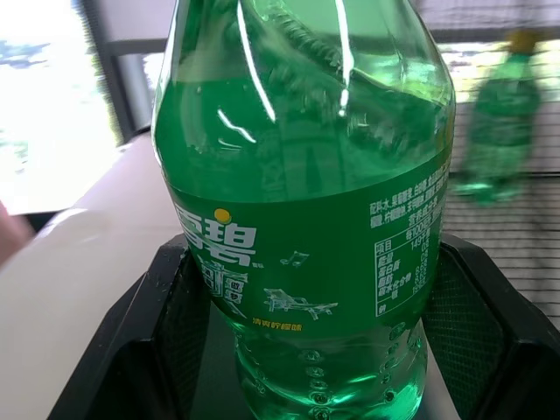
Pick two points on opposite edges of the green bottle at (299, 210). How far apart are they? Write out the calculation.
Actual span ≈ 5.0 cm
Edges: (177, 210), (441, 210)
Span in pixels = 441 − 177 = 264 px
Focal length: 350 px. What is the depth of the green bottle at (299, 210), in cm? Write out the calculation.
Depth = focal length × actual span ÷ span in pixels = 350 × 5.0 ÷ 264 = 6.6 cm
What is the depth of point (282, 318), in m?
0.07
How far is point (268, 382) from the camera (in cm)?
8.1
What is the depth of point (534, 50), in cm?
28.8
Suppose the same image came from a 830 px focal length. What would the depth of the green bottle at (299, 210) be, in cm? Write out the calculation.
Depth = focal length × actual span ÷ span in pixels = 830 × 5.0 ÷ 264 = 15.7 cm
